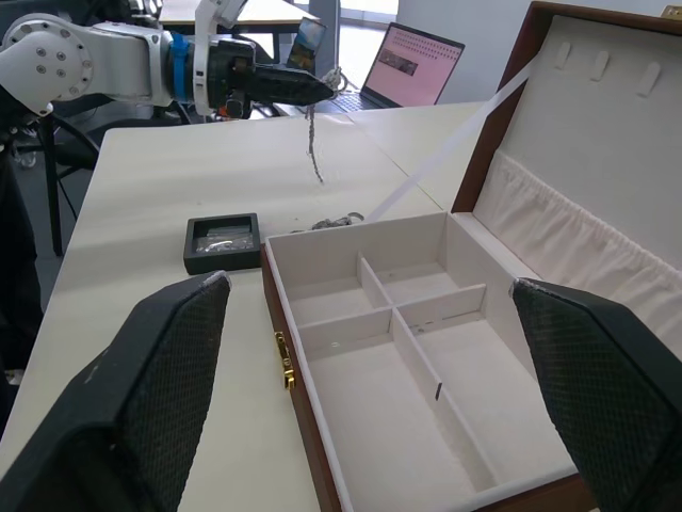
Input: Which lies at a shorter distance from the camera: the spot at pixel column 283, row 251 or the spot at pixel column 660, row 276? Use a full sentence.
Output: Of the spot at pixel column 283, row 251 and the spot at pixel column 660, row 276, the lower depth value goes to the spot at pixel column 660, row 276.
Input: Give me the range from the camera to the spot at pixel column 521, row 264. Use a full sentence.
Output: The estimated depth of the spot at pixel column 521, row 264 from the camera is 309 millimeters.
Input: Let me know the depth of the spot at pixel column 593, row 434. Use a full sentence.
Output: The z-distance from the camera to the spot at pixel column 593, row 434 is 73 millimeters.
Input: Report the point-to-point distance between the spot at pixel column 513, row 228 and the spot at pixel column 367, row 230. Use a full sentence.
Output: The real-world distance between the spot at pixel column 513, row 228 and the spot at pixel column 367, row 230 is approximately 114 millimeters.
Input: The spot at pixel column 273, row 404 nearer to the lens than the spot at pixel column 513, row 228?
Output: yes
